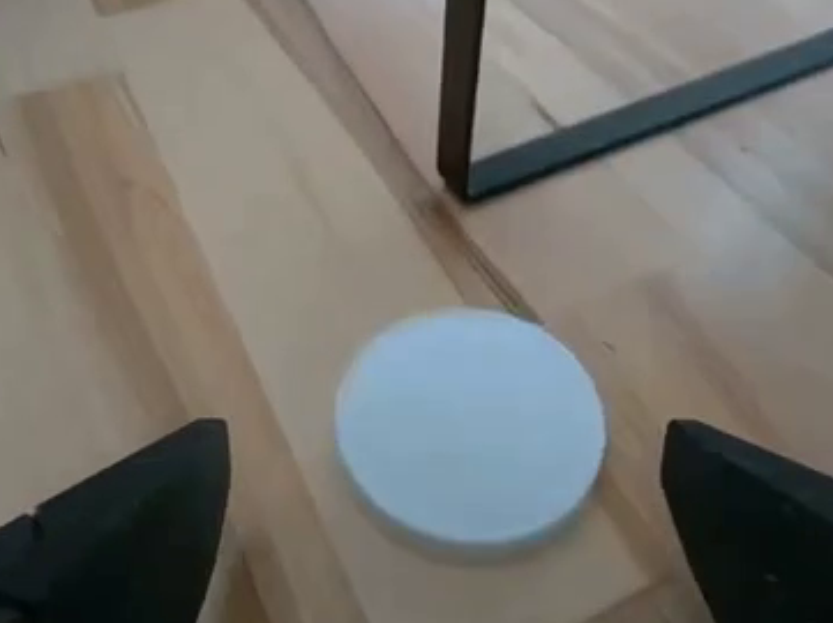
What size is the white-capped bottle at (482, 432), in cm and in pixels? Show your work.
Actual size ≈ 4.6 cm
Edge pixels: (335, 432), (605, 432)
Size in pixels = 605 - 335 = 270 px
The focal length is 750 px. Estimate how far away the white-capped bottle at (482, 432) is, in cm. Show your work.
Distance = focal length * actual size / size in pixels = 750 * 4.6 / 270 = 12.8 cm
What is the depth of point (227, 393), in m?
0.137
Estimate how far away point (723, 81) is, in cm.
19.4
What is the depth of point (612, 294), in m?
0.150
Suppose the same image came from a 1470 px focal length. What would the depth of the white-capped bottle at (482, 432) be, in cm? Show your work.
Distance = focal length * actual size / size in pixels = 1470 * 4.6 / 270 = 25.0 cm
